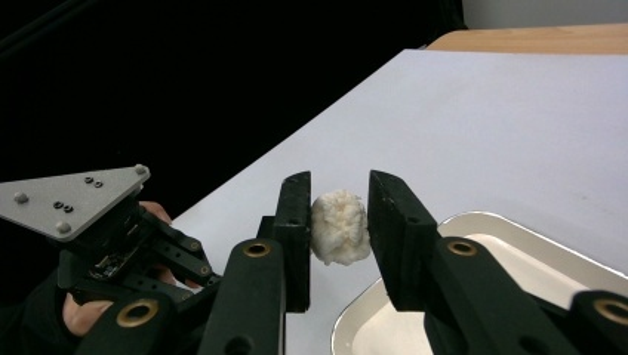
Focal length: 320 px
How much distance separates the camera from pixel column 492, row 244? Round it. 22 cm.
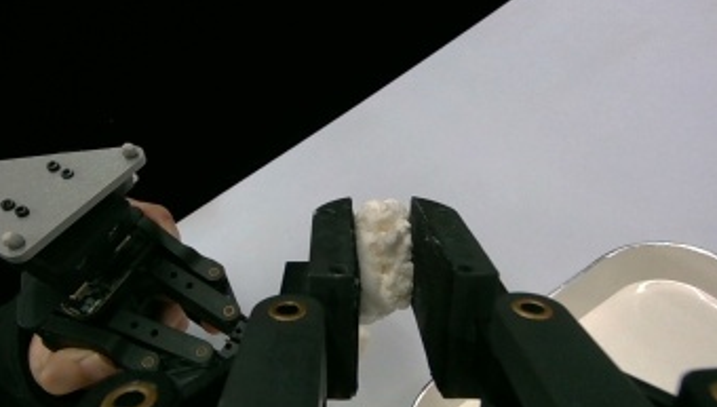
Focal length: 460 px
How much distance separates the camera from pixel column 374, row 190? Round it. 37 cm.
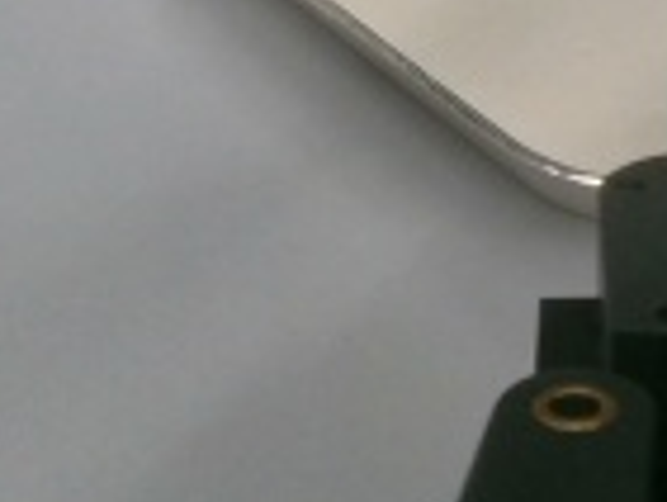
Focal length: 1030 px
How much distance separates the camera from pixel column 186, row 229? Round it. 18 cm.
